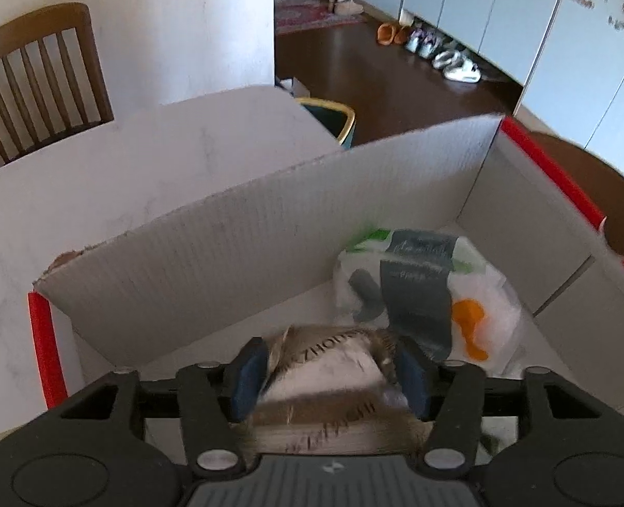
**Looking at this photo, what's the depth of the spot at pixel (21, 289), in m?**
0.252 metres

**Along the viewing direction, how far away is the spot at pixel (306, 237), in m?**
0.217 metres

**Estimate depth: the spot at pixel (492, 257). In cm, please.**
27.3 centimetres

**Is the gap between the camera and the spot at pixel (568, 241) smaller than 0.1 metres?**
no

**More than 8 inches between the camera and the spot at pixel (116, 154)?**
yes

